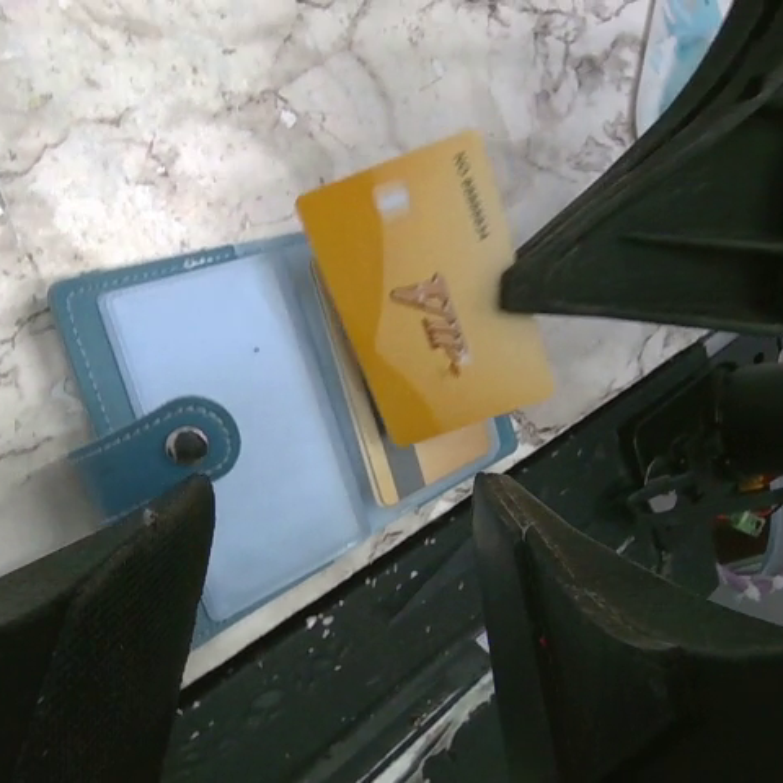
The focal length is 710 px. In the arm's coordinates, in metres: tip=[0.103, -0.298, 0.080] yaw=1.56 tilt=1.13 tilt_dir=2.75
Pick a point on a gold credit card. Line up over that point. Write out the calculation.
Gold credit card: at (415, 465)
Where the gripper would land: (192, 487)
Offset right in the picture ≈ 0.077 m
Offset up in the picture ≈ 0.008 m
Picture right, in the arm's axes = (cos(yaw), sin(yaw)) = (cos(1.56), sin(1.56)) = (0.011, 1.000)
Picture up, in the arm's axes = (-sin(yaw), cos(yaw)) = (-1.000, 0.011)
Move = offset right × picture right + offset up × picture up = 0.077 × (0.011, 1.000) + 0.008 × (-1.000, 0.011) = (-0.007, 0.077) m
Target = tip + move = (0.103, -0.298) + (-0.007, 0.077) = (0.096, -0.221) m
Length of the move = √((-0.007)² + 0.077²) = 0.077 m
Already lined up (within 0.02 m)? 0.077 ≥ 0.02, so no
